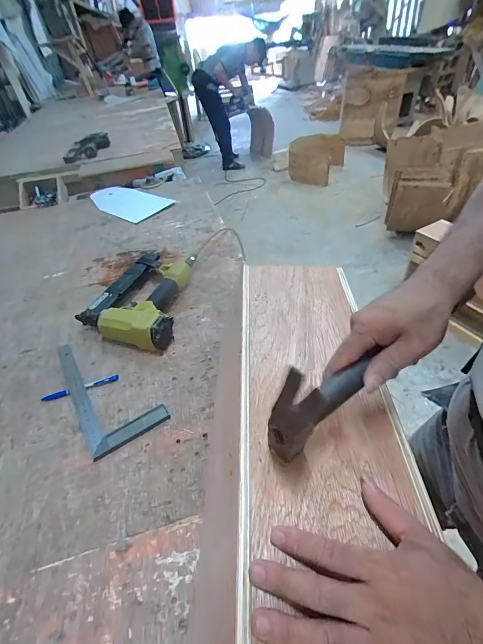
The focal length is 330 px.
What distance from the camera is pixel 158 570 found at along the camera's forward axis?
42.3 centimetres

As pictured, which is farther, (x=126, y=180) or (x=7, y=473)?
(x=126, y=180)

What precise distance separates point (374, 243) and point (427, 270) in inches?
78.88

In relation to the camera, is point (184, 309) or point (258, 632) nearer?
point (258, 632)

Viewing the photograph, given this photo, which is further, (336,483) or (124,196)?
(124,196)

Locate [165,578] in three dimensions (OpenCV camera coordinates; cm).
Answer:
(-9.6, 32.0, 41.6)

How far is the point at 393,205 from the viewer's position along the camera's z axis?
1.981m

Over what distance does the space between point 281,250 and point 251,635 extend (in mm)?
2126

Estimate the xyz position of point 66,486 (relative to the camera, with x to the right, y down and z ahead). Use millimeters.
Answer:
(-269, 252, 509)

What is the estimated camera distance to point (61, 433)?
0.575m

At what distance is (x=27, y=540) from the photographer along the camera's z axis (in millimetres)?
457

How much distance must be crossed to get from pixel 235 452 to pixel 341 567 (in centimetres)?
28.9

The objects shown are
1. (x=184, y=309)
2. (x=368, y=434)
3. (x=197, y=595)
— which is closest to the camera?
(x=368, y=434)

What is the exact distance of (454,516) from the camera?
1.453 ft

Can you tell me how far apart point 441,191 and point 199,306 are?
1807mm

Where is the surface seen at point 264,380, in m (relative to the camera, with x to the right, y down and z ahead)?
(0.029, 0.071, 0.407)

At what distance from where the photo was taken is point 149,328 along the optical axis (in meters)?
0.649

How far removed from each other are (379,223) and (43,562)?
2524 millimetres

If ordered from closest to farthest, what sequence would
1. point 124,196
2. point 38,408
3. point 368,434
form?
1. point 368,434
2. point 38,408
3. point 124,196

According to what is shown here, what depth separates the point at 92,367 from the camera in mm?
677

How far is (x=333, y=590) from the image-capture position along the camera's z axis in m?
0.236

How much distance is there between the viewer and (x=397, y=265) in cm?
200.2

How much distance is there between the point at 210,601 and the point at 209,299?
569 mm
